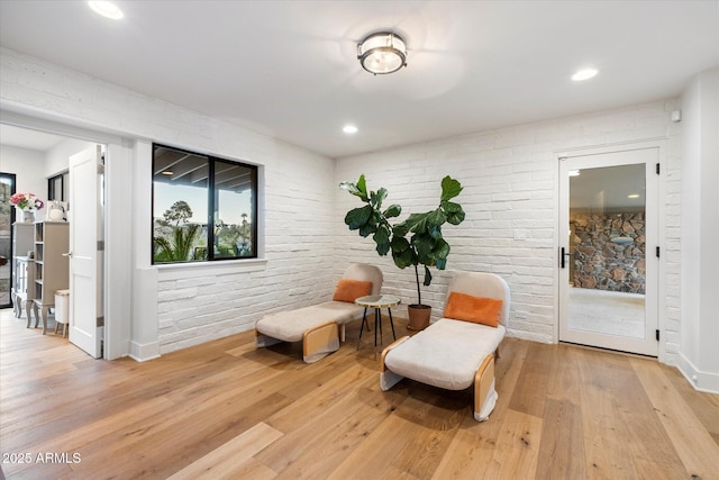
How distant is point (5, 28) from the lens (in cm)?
193

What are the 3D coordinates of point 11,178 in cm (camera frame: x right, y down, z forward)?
(-546, -97, 481)

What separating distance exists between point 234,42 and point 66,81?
150cm

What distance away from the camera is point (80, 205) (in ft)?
10.2

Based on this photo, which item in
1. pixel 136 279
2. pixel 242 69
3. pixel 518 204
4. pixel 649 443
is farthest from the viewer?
pixel 518 204

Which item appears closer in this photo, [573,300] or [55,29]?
[55,29]

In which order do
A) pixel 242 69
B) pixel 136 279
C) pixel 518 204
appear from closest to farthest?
pixel 242 69
pixel 136 279
pixel 518 204

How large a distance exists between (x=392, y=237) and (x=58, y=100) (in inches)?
127

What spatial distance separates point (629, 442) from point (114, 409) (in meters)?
3.25

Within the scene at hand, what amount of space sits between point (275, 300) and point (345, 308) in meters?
1.16

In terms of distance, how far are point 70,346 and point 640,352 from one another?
18.9 feet

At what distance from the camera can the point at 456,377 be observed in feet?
6.58

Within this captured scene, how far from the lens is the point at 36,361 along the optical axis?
2.82 meters

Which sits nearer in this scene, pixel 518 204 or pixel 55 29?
pixel 55 29

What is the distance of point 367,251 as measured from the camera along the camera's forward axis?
474cm

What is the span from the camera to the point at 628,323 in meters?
3.06

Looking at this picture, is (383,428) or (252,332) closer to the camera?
(383,428)

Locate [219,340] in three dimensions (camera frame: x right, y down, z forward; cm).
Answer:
(-158, 113, 347)

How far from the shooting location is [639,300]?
9.91 ft

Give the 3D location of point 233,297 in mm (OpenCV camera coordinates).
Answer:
(-1506, 683, 3646)

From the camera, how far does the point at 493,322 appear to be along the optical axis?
2.87 m

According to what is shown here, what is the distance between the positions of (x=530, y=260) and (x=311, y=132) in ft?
9.86

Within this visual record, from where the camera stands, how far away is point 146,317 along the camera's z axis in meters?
2.91
